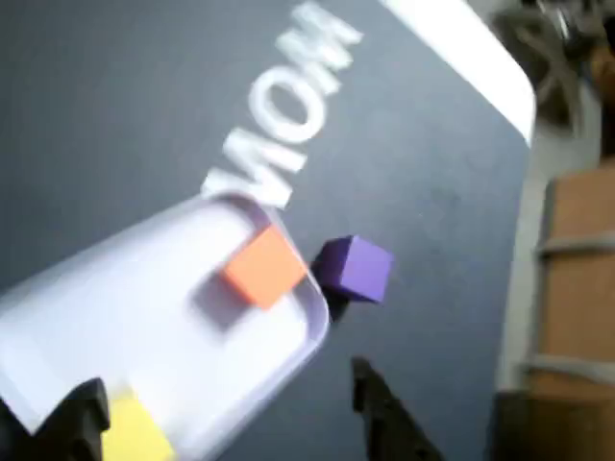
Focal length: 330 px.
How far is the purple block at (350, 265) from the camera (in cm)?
15.8
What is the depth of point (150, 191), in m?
0.133
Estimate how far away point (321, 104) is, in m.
0.174
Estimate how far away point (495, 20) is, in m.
1.294
